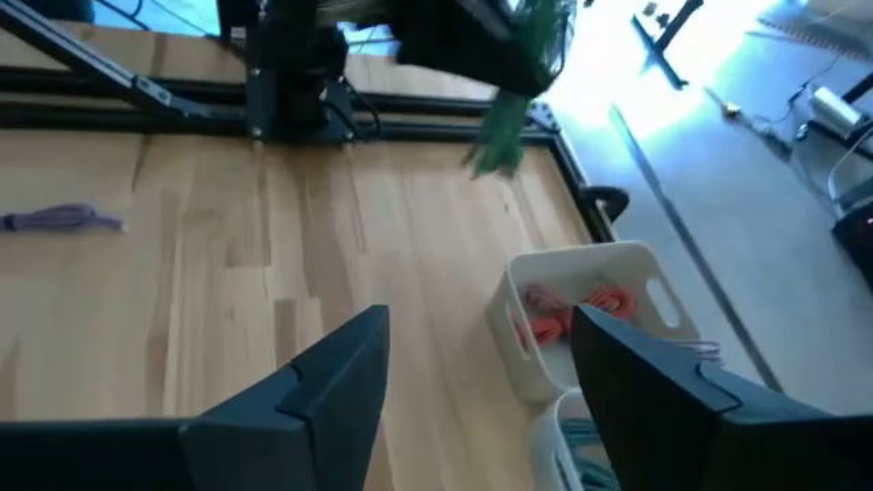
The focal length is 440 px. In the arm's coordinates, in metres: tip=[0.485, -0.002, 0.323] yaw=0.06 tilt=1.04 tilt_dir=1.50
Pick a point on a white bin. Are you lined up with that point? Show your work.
White bin: at (583, 268)
Going straight down, the gripper lands: below the picture
Error right in the picture ≈ 0.215 m
Error up in the picture ≈ 0.242 m
Picture right, in the arm's axes = (cos(yaw), sin(yaw)) = (cos(0.06), sin(0.06)) = (0.998, 0.060)
Picture up, in the arm's axes = (-sin(yaw), cos(yaw)) = (-0.060, 0.998)
Move = error right × picture right + error up × picture up = 0.215 × (0.998, 0.060) + 0.242 × (-0.060, 0.998) = (0.200, 0.254) m
Target = tip + move = (0.485, -0.002) + (0.200, 0.254) = (0.685, 0.252) m
Distance to move = √(0.200² + 0.254²) = 0.323 m
Lined up (within 0.02 m)? 0.323 ≥ 0.02, so no
